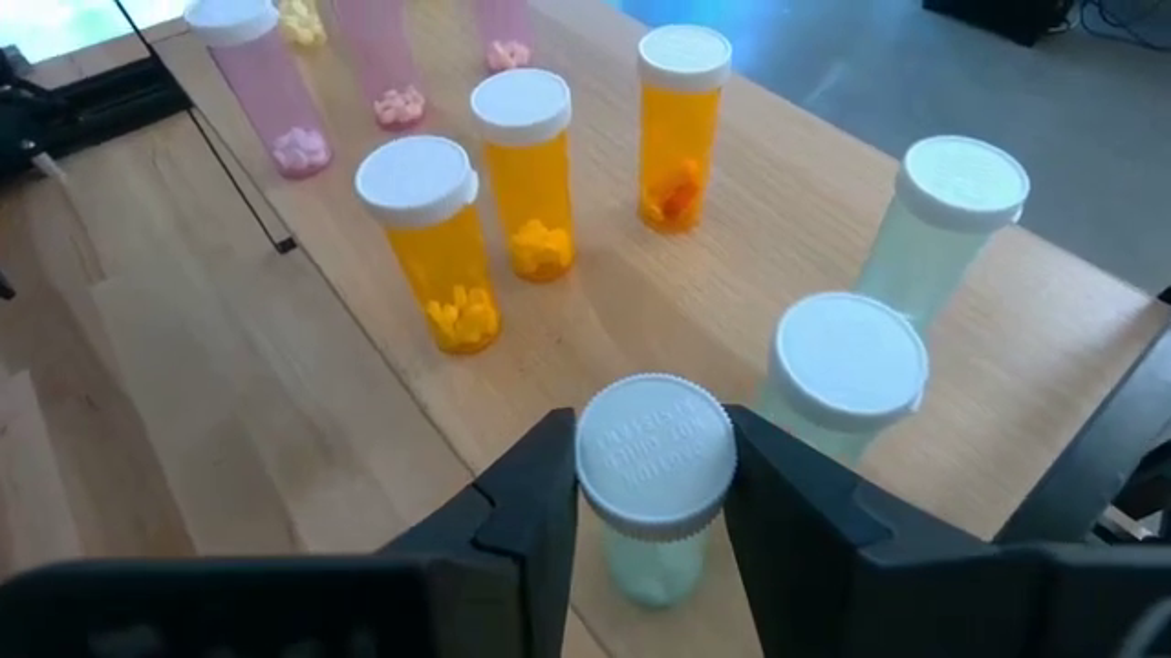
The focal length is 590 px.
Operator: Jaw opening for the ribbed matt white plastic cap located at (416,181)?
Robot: 2.5 cm.
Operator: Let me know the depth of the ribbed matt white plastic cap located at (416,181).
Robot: 13.4 cm.
